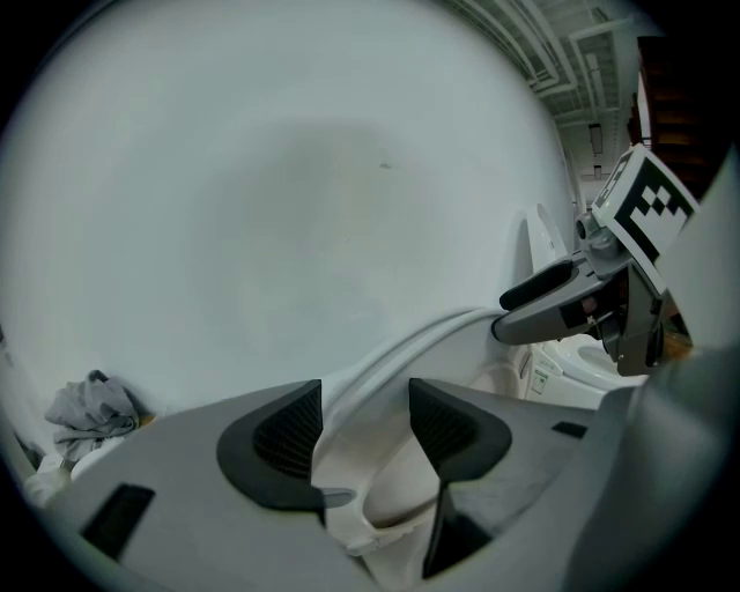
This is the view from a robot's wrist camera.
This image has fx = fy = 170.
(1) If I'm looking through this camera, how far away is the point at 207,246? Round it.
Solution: 21 cm
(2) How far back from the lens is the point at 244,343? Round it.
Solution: 26 cm
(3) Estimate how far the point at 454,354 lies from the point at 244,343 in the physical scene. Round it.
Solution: 32 cm
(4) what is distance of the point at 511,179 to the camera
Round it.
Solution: 51 cm
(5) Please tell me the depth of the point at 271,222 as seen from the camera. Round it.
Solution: 25 cm
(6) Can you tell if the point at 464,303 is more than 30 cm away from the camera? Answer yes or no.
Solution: yes
